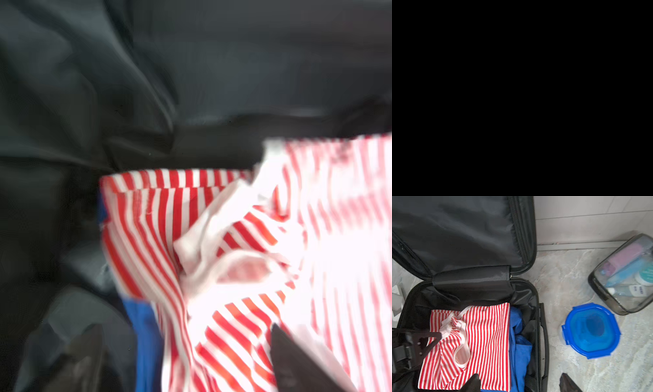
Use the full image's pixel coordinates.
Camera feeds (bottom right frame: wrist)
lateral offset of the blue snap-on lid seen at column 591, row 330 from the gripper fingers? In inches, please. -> right: 5.3 inches
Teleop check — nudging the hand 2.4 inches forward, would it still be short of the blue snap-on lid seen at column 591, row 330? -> yes
